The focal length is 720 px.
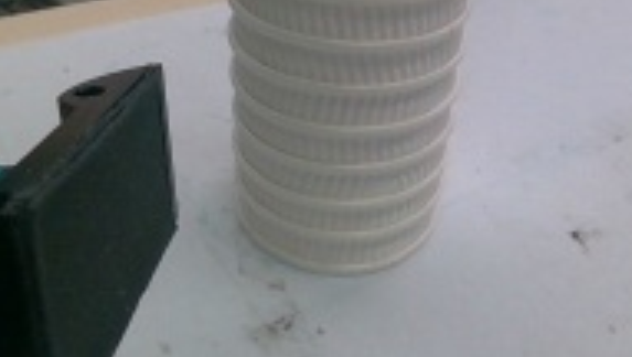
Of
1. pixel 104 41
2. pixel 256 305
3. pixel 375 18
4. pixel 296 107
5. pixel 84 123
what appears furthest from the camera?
pixel 104 41

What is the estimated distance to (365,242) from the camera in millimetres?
244

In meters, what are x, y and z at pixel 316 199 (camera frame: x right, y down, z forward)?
(0.000, 0.006, 0.233)

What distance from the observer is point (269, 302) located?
24.2cm

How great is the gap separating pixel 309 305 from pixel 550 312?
8.0cm

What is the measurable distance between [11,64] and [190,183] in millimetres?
130

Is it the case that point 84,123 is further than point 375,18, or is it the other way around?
point 375,18

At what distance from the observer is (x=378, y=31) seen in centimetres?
19.5

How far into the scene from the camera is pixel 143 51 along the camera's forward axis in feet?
1.21

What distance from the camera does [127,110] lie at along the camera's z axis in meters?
0.09

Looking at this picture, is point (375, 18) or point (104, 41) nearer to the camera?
point (375, 18)

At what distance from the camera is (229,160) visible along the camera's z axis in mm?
300

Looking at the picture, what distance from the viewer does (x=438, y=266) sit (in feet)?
0.84

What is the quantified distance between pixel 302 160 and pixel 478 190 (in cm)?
9.4

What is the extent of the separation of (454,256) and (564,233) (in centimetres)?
4.6

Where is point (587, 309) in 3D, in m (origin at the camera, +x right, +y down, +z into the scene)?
(0.092, 0.044, 0.241)

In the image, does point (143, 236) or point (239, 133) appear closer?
point (143, 236)

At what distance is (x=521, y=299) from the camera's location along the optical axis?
0.24 metres

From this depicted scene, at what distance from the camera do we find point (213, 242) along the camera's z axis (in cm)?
26.2

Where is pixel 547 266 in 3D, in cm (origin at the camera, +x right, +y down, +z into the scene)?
(8.3, 3.1, 25.6)

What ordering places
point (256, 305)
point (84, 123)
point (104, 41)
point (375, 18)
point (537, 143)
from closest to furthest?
point (84, 123) → point (375, 18) → point (256, 305) → point (537, 143) → point (104, 41)

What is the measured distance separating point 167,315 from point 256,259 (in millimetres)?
36

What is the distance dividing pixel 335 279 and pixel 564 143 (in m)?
0.13
